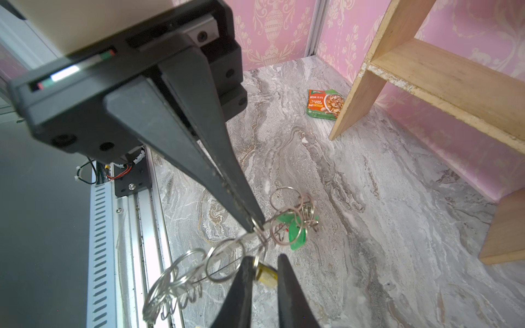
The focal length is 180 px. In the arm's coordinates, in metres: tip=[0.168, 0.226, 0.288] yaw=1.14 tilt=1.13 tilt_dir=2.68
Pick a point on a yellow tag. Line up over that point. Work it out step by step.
Yellow tag: pixel (265, 274)
Spot straight below the gripper: (250, 299)
Error right in the picture ≈ 0.002 m
Error up in the picture ≈ -0.004 m
Picture right, in the arm's axes = (cos(yaw), sin(yaw)) = (cos(1.14), sin(1.14)) = (0.418, 0.909)
Picture up, in the arm's axes = (-sin(yaw), cos(yaw)) = (-0.909, 0.418)
Move = error right · picture right + error up · picture up = 0.002 · (0.418, 0.909) + (-0.004) · (-0.909, 0.418) = (0.004, 0.000) m
New position = tip + move = (0.168, 0.226) + (0.004, 0.000) = (0.172, 0.226) m
Length of the move = √(0.004² + 0.000²) = 0.004 m
Lined up to begin with (within 0.02 m)? 0.004 < 0.02, so yes
